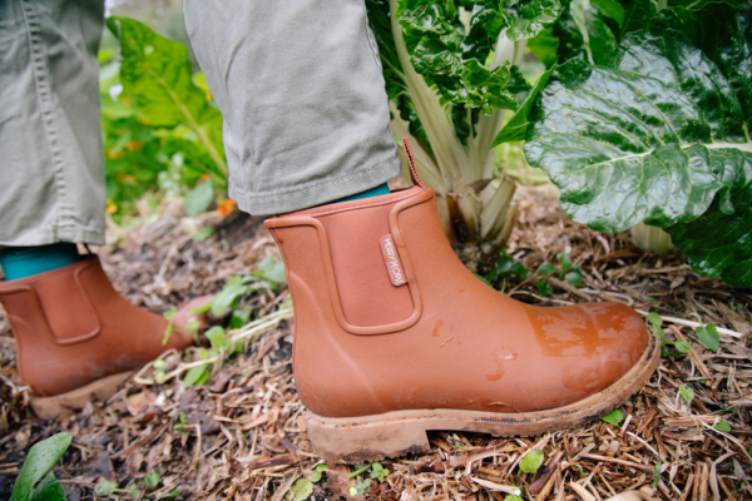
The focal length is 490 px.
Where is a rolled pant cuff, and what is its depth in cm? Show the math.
Location: (315, 191)
Endpoints: (238, 207), (399, 172)
Size in pixels = √((399 - 238)² + (207 - 172)²) = 165 px
Physical size ≈ 12.4 cm
Distance = focal length × physical size / size in pixels = 490 × 12.4 / 165 = 36.8 cm
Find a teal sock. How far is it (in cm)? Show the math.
Location: (367, 193)
Endpoints: (332, 202), (389, 189)
Size in pixels = √((389 - 332)² + (202 - 189)²) = 58 px
Physical size ≈ 4.7 cm
Distance = focal length × physical size / size in pixels = 490 × 4.7 / 58 = 39.7 cm
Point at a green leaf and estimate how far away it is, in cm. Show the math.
Location: (166, 85)
Endpoints: (112, 16), (226, 175)
Size in pixels = √((226 - 112)² + (175 - 16)²) = 196 px
Physical size ≈ 32.8 cm
Distance = focal length × physical size / size in pixels = 490 × 32.8 / 196 = 82.0 cm
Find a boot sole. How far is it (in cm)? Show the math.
Location: (505, 425)
Endpoints: (315, 447), (651, 375)
Size in pixels = √((651 - 315)² + (447 - 375)²) = 344 px
Physical size ≈ 28.6 cm
Distance = focal length × physical size / size in pixels = 490 × 28.6 / 344 = 40.7 cm
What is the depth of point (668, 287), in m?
0.510
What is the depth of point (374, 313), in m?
0.390
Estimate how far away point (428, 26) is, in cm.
39.8
